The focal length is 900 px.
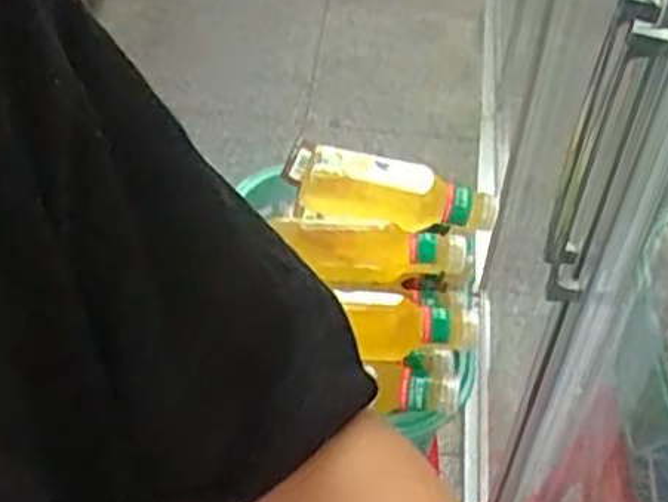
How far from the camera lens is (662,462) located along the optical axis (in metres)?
1.069

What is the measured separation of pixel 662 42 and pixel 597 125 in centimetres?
22.6

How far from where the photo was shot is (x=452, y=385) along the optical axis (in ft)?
2.912

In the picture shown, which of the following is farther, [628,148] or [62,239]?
[628,148]

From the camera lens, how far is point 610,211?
1.073 metres

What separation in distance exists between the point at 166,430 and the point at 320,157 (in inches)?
27.13

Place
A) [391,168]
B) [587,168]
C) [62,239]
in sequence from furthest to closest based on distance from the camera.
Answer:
[587,168] → [391,168] → [62,239]

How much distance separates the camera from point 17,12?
0.243m

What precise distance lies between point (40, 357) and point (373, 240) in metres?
0.684

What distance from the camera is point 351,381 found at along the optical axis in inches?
14.18

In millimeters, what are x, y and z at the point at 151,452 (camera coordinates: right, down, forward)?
(-61, 68, 303)

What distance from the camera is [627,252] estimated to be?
1.126 m

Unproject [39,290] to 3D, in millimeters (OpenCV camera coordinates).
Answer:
(-81, 11, 252)

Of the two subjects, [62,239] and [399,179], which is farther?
[399,179]

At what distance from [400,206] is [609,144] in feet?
0.763

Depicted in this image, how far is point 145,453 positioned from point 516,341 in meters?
1.604

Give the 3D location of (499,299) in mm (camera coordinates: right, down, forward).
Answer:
(355, 105, 1911)

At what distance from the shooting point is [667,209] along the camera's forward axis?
101.1 cm

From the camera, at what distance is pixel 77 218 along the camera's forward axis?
0.833 feet

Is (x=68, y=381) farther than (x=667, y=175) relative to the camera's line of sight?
No

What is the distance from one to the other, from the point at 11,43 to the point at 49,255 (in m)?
0.056

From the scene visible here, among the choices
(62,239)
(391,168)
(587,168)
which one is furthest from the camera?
(587,168)

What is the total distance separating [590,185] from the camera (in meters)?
1.053
